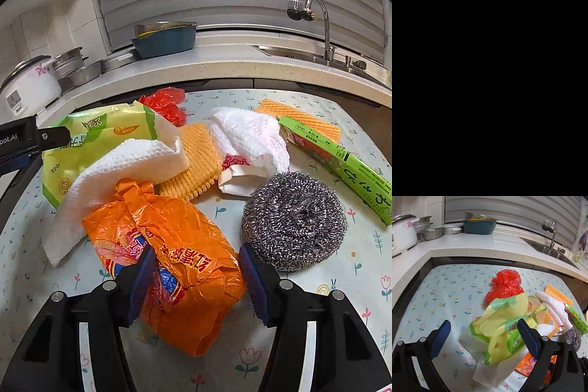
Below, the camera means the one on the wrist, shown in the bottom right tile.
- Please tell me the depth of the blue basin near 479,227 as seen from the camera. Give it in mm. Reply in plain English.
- The blue basin near 479,227 has a depth from the camera of 509 millimetres.
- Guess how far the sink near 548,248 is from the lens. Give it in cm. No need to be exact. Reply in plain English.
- The depth of the sink near 548,248 is 75 centimetres.
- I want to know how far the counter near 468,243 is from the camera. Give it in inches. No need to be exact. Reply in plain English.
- From the lens, the counter near 468,243 is about 15 inches away.
